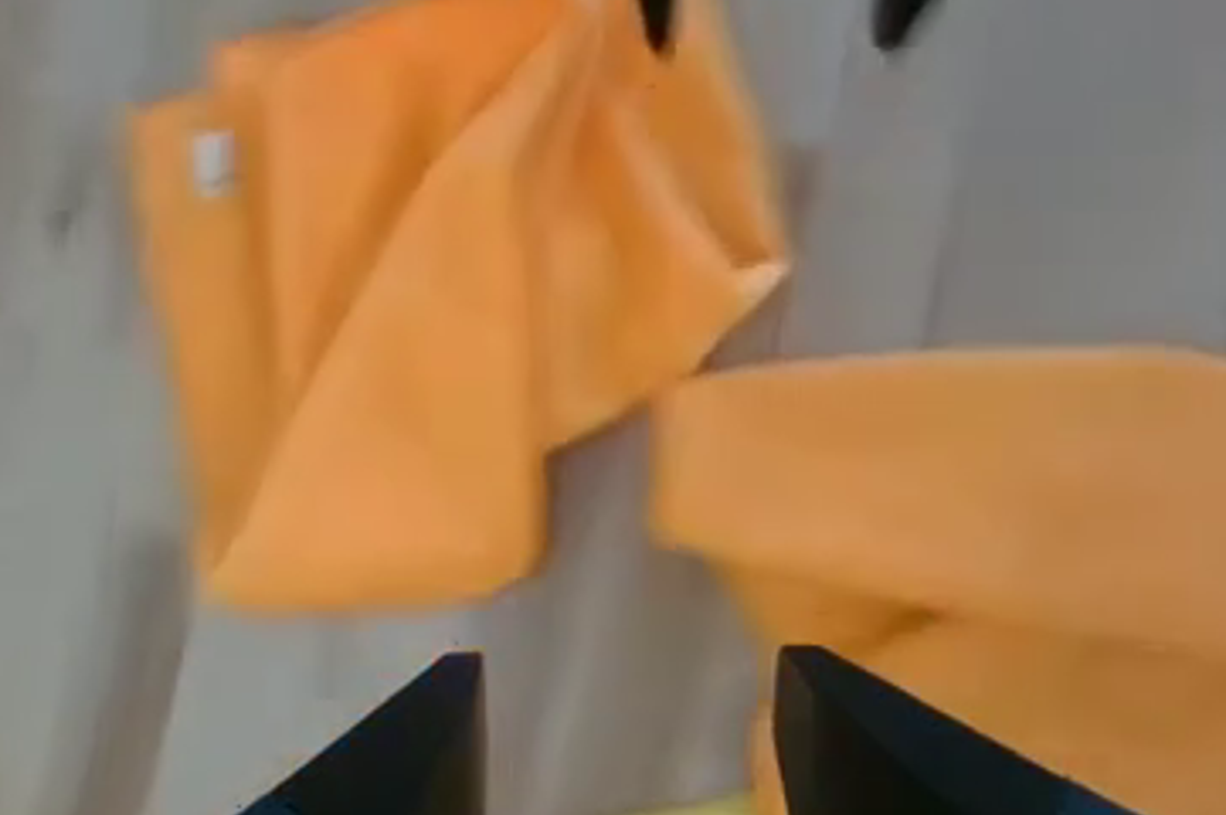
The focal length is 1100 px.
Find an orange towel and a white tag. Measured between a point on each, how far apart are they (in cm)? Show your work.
Orange towel: pixel (456, 212), depth ≈ 36.1 cm
White tag: pixel (215, 144), depth ≈ 38.3 cm
Difference across the image ≈ 9.1 cm
Depth difference = 38.3 - 36.1 = 2.2 cm
Total distance = √(difference across the image² + depth difference²) = √(9.1² + 2.2²) = 9.4 cm
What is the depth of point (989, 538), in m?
0.330
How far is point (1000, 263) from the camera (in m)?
0.356
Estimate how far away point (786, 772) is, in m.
0.103
